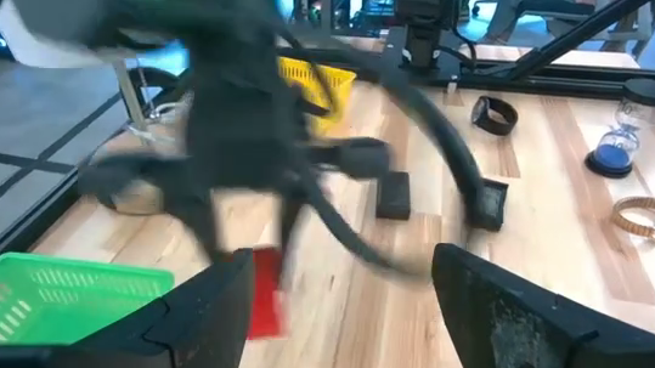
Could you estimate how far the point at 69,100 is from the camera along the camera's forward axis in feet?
8.22

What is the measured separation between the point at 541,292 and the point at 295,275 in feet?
0.97

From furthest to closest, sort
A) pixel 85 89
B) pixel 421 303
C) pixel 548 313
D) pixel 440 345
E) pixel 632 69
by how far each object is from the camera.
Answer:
pixel 85 89
pixel 632 69
pixel 421 303
pixel 440 345
pixel 548 313

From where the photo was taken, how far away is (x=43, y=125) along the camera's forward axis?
2269 mm

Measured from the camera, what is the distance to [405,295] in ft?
1.12

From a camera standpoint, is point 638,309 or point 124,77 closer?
point 638,309

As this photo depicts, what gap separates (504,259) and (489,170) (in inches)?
5.32

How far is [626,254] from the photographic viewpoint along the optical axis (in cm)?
37.2

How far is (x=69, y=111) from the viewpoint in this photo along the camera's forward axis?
2393 mm

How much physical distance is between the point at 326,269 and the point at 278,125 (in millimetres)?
216

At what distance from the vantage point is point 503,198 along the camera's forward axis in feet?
1.36

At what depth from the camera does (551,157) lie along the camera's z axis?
489mm

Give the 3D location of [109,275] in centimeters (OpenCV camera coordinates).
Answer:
(-17.0, 7.1, 29.8)

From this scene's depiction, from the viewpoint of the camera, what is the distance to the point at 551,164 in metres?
0.48

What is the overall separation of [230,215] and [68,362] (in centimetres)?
39.4

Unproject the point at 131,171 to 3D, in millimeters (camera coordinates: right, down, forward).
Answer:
(-109, -7, 216)

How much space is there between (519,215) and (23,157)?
243.3 cm

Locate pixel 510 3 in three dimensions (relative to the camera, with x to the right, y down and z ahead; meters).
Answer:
(0.972, -0.960, 2.128)

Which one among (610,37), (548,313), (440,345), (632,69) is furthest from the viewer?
(610,37)

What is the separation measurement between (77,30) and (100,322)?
25.9 cm

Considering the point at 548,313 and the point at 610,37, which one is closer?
the point at 548,313

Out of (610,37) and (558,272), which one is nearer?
(558,272)

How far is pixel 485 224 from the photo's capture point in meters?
0.40
